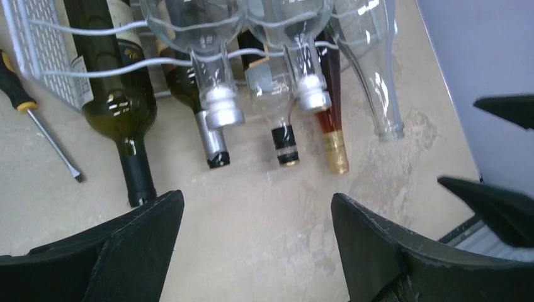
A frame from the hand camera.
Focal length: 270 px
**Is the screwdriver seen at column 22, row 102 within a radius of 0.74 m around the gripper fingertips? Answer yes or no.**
Yes

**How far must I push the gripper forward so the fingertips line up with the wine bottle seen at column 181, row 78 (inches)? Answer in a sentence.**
To be level with the wine bottle seen at column 181, row 78, the gripper must still advance 8 in.

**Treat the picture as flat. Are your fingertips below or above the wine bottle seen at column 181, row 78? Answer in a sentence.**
The fingertips appear below the wine bottle seen at column 181, row 78 in the picture.

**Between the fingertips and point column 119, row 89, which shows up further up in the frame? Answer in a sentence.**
In the frame, point column 119, row 89 appears further up.

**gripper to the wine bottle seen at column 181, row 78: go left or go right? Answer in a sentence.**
With the gripper as reference, the wine bottle seen at column 181, row 78 sits to the left.

